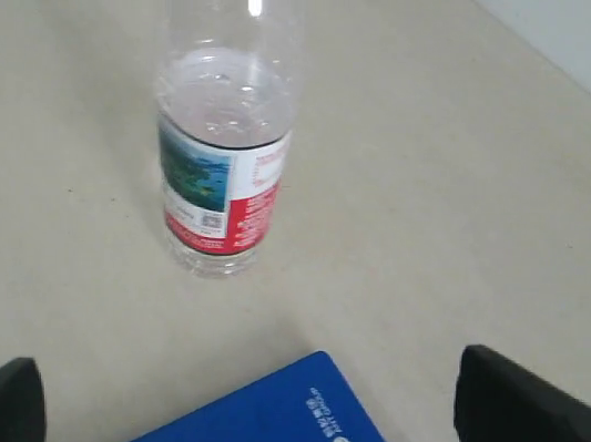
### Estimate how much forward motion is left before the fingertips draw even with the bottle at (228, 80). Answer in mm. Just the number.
121

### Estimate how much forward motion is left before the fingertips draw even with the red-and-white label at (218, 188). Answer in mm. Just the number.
136

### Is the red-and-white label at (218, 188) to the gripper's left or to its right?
left

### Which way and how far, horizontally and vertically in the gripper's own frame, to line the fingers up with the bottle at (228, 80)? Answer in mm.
8 to the left, then 57 up

